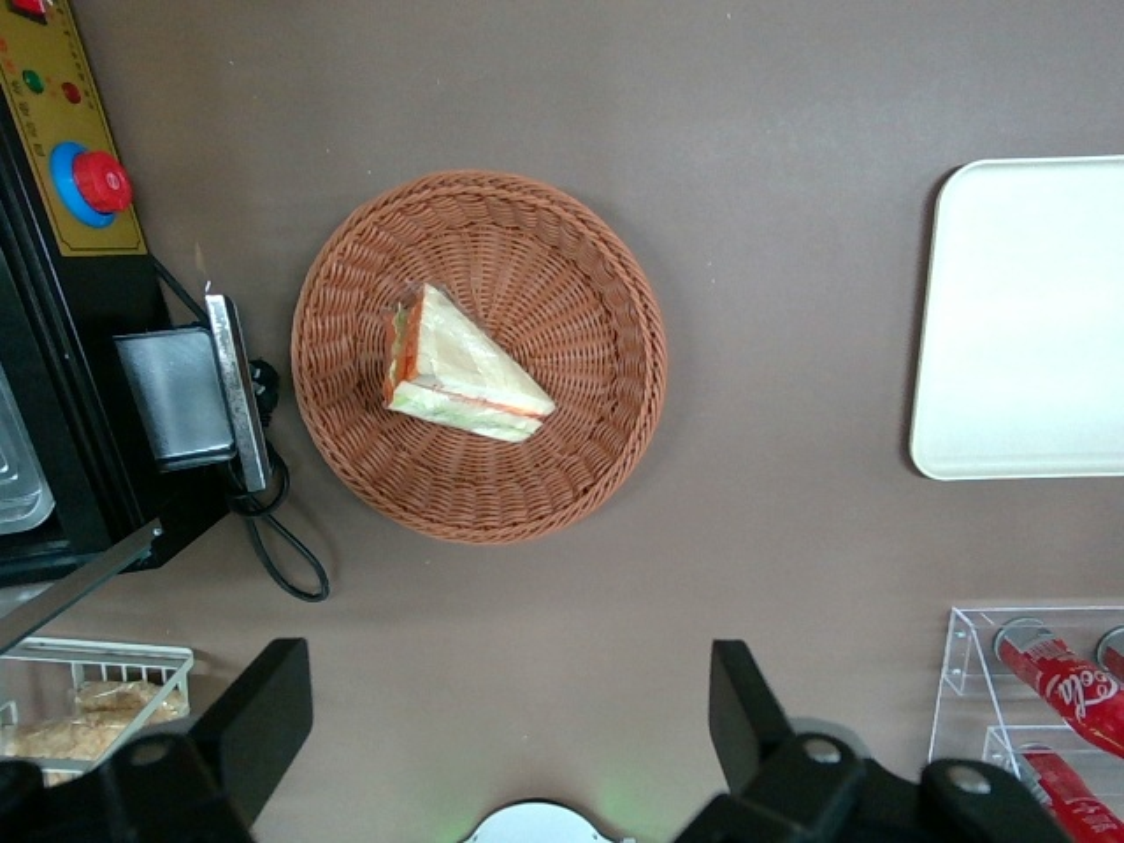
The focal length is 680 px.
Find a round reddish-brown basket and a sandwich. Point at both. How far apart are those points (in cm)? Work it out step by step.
Round reddish-brown basket: pixel (517, 250), depth ≈ 54.2 cm
Sandwich: pixel (450, 376), depth ≈ 47.0 cm
Difference in the image plane ≈ 11.4 cm
Depth difference = 54.2 − 47.0 = 7.2 cm
Distance = √(difference in the image plane² + depth difference²) = √(11.4² + 7.2²) = 13.5 cm
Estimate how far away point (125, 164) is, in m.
0.541
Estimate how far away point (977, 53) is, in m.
0.515
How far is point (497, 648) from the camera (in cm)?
66.0
